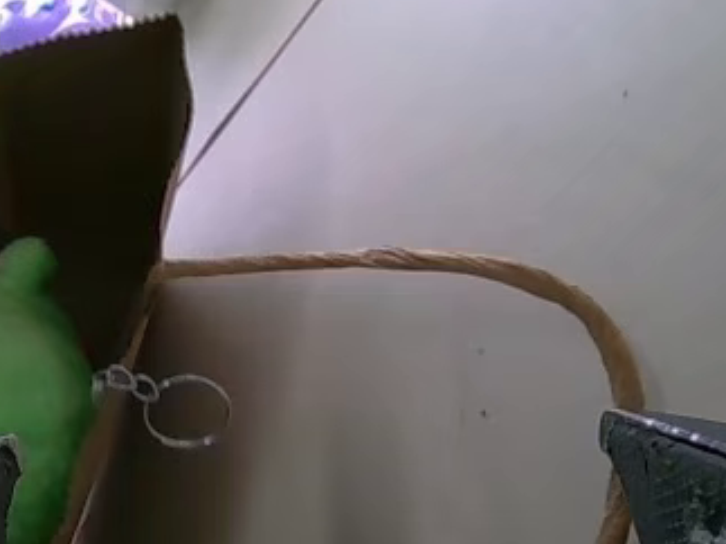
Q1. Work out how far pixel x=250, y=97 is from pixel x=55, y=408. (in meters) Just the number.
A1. 0.166

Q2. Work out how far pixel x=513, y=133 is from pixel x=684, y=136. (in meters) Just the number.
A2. 0.040

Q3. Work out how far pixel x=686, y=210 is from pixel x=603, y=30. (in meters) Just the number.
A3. 0.050

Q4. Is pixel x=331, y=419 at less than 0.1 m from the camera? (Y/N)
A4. N

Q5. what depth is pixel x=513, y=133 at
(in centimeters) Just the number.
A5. 17.8

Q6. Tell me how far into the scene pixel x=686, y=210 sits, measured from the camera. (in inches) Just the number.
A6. 5.4

